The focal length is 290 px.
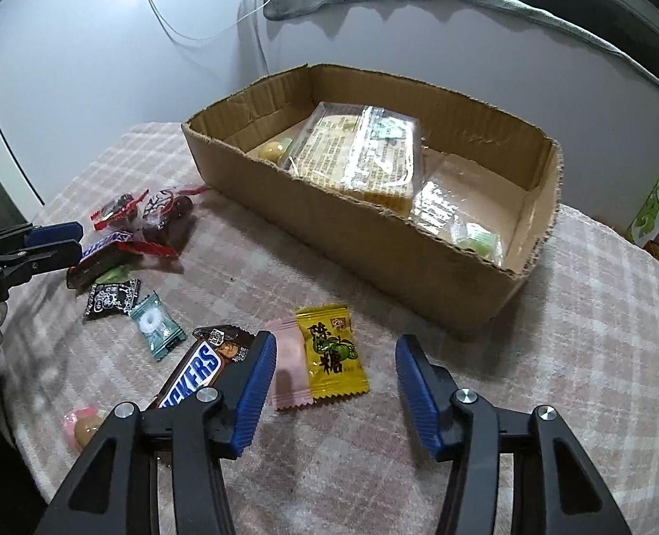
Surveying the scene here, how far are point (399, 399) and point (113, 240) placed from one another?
0.747 ft

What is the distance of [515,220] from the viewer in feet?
0.606

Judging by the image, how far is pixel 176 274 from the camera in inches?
7.23

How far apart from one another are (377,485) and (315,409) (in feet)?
0.161

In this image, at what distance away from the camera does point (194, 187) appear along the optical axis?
0.794ft

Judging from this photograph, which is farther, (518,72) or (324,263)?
(518,72)

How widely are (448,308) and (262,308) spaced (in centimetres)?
10.2

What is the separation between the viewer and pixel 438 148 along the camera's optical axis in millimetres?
240

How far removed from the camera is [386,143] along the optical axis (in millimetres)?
187

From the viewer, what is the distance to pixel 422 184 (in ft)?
0.692

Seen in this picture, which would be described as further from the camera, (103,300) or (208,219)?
(208,219)

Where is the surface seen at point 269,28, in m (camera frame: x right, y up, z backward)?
(-0.154, 0.600, -0.532)

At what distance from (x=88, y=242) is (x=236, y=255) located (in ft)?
0.585

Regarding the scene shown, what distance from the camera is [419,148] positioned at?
19.2 cm

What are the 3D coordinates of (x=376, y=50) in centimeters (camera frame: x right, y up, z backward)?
(10.2, 47.6, -50.1)

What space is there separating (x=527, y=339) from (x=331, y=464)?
0.128 metres

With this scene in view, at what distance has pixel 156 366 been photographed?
0.466ft

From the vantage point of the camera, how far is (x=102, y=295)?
164 millimetres

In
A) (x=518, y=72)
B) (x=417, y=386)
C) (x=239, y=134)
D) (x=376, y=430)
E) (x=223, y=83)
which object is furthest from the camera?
(x=223, y=83)

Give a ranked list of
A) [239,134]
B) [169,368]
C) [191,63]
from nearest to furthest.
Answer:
[169,368], [239,134], [191,63]

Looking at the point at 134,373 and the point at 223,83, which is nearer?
the point at 134,373

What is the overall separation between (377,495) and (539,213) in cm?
17.8

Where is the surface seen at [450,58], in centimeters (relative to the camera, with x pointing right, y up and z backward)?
(24.9, 43.4, -44.5)
